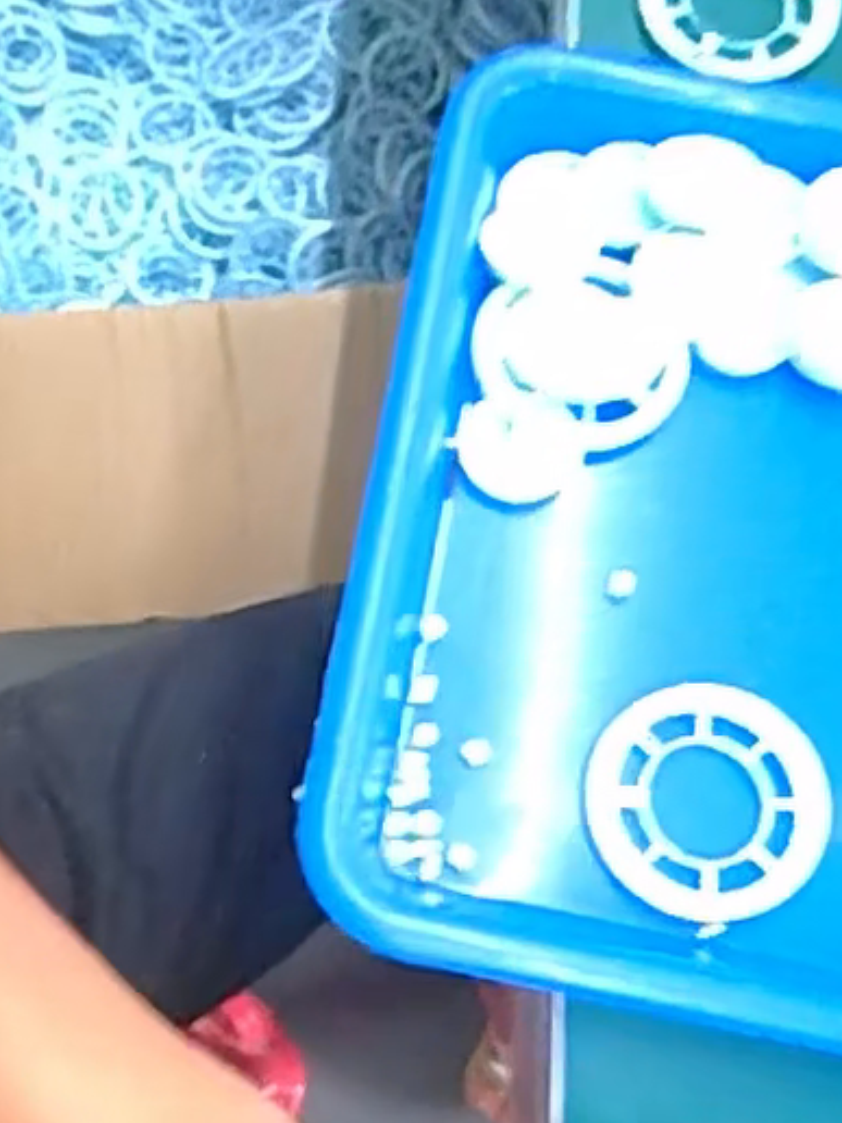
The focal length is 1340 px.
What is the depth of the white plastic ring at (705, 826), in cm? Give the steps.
Endpoints: (582, 806), (833, 806)
Physical size ≈ 6.3 cm
Size in pixels = 833 - 582 = 251 px
Distance from the camera = focal length · physical size / size in pixels = 1340 · 6.3 / 251 = 33.6 cm
